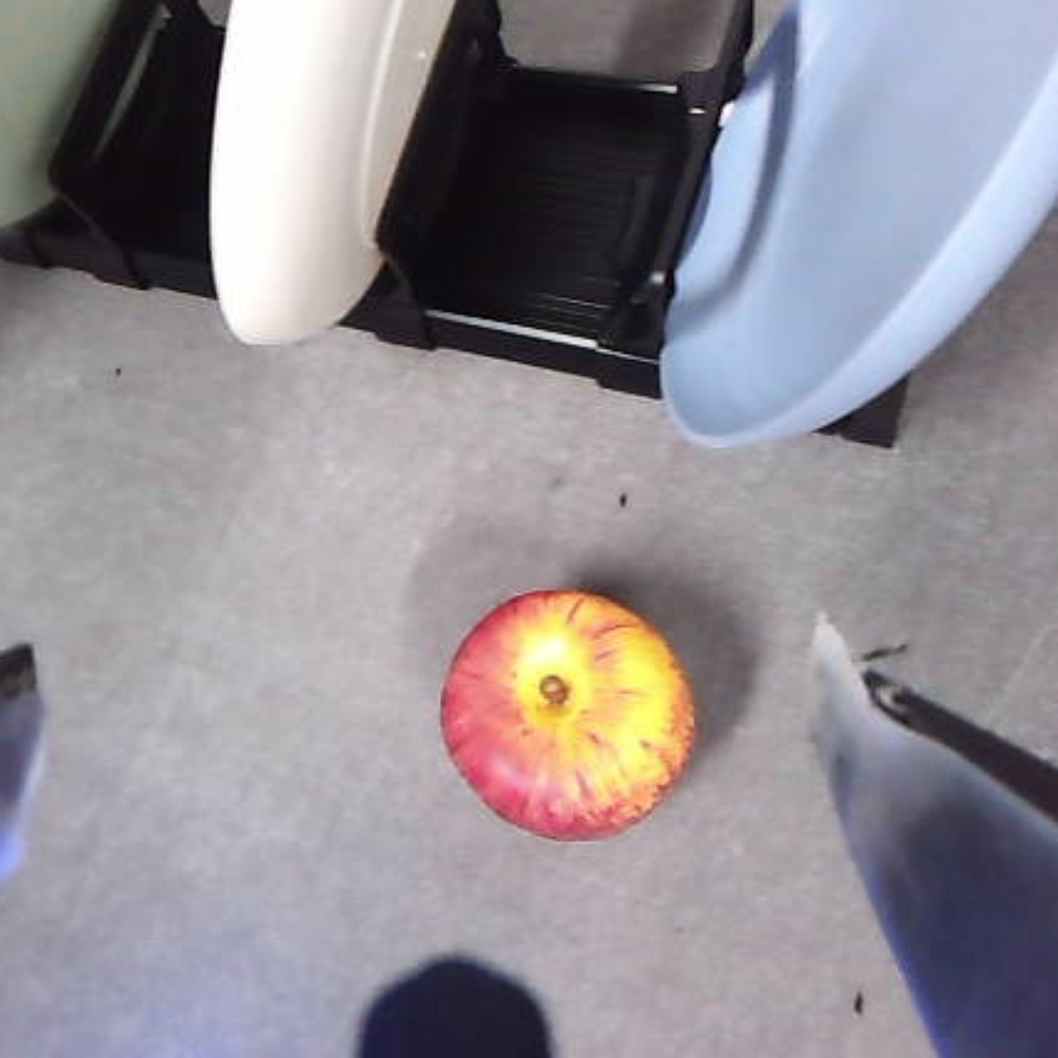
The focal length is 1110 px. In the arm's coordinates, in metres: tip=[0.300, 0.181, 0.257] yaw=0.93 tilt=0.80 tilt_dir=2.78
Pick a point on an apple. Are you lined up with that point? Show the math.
Apple: pixel (567, 712)
Going straight down, the gripper lands at: (637, 827)
Gap right in the image: about -0.012 m
Gap up in the image: about 0.026 m
Image right, in the arm's axes = (cos(yaw), sin(yaw)) = (cos(0.93), sin(0.93)) = (0.598, 0.802)
Image up, in the arm's axes = (-sin(yaw), cos(yaw)) = (-0.802, 0.598)
Move = gap right * image right + gap up * image up = -0.012 * (0.598, 0.802) + 0.026 * (-0.802, 0.598) = (-0.028, 0.006) m
Target = tip + move = (0.300, 0.181) + (-0.028, 0.006) = (0.272, 0.187) m
Length of the move = sqrt((-0.028)^2 + 0.006^2) = 0.029 m
Lined up (within 0.02 m)? 0.029 >= 0.02, so no
